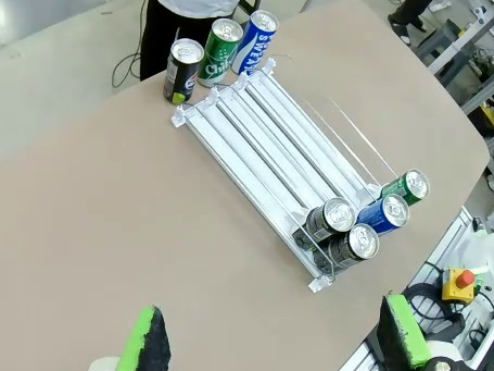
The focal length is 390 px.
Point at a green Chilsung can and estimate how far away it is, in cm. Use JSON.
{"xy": [227, 33], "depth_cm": 59.7}
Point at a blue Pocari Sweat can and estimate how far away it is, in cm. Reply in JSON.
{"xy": [387, 215], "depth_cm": 55.6}
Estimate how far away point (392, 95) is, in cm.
87.2
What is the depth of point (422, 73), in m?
0.955
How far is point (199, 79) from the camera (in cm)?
69.9
